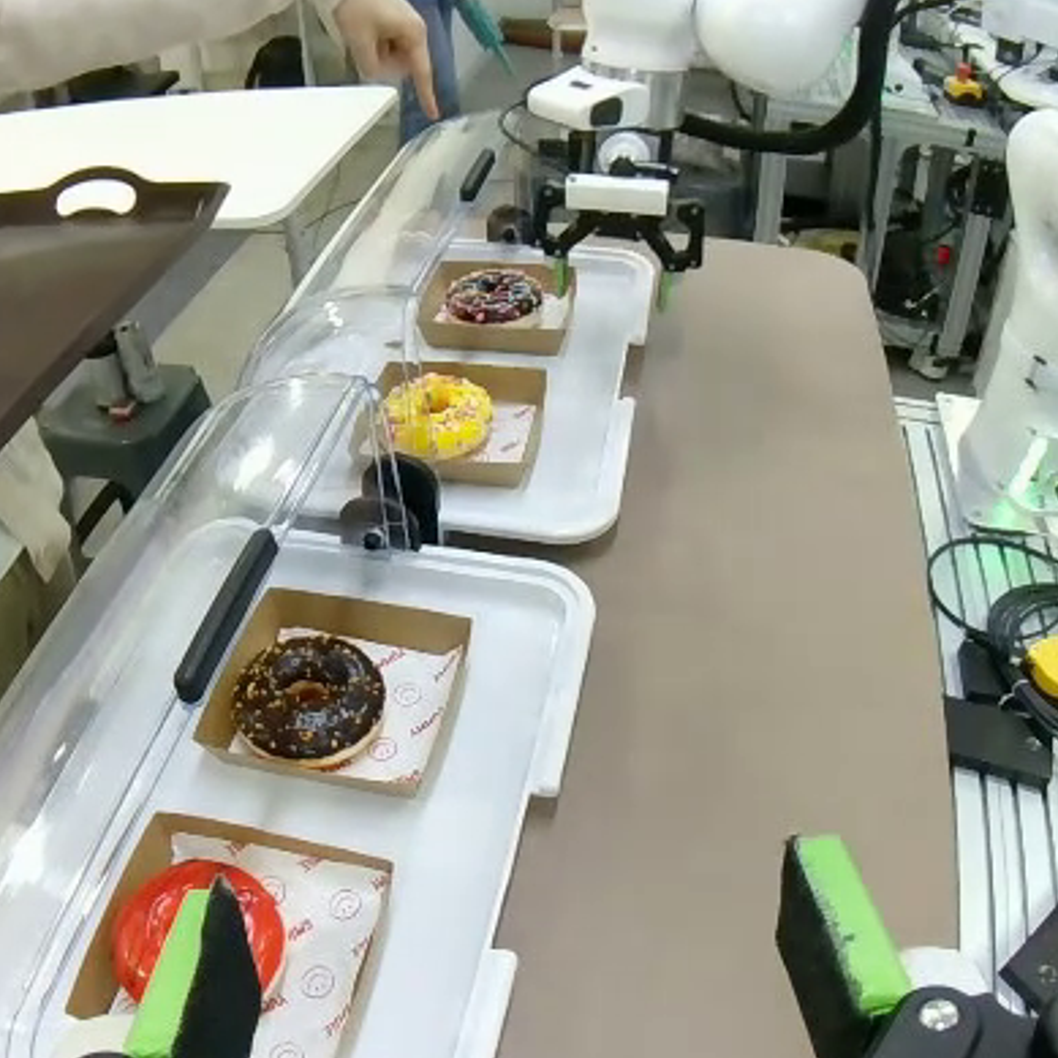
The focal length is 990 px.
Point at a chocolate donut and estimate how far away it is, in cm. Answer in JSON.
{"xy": [308, 700], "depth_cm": 58.7}
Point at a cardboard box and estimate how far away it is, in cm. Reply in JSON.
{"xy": [406, 621], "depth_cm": 63.6}
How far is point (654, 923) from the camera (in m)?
0.505
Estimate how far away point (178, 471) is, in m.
0.515
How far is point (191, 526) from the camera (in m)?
0.474
